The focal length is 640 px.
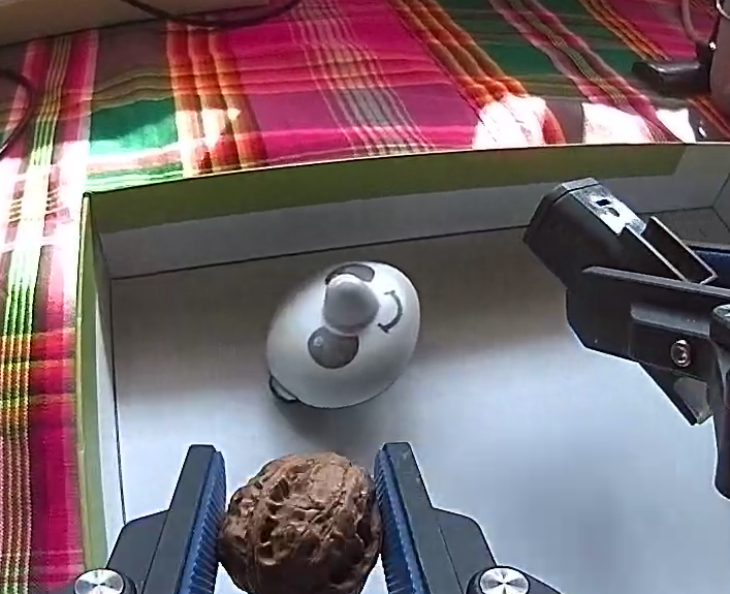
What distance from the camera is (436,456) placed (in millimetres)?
158

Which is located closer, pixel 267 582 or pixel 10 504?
pixel 267 582

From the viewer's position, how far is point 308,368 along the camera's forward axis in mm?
153

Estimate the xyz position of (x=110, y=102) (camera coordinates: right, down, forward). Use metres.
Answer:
(-0.106, -0.083, 0.245)

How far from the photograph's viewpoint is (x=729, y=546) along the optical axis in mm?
148

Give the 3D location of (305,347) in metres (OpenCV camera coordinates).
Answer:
(-0.015, 0.012, 0.154)

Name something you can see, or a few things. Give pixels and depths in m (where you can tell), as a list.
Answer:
- white egg-shaped toy (344, 334): 0.153 m
- walnut (303, 548): 0.096 m
- shallow white box (96, 344)

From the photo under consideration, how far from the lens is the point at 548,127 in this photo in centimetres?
26.0

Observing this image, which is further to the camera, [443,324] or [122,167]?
[122,167]

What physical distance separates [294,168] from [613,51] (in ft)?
0.856

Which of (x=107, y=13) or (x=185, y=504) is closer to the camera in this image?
(x=185, y=504)

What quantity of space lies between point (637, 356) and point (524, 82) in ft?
0.681

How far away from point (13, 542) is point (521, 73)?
0.290 metres

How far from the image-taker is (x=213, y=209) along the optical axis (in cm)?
17.2

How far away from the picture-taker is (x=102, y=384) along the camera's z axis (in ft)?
0.465

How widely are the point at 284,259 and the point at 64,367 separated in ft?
0.239

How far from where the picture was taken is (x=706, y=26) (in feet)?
1.311

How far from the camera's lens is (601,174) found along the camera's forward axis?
0.205 metres
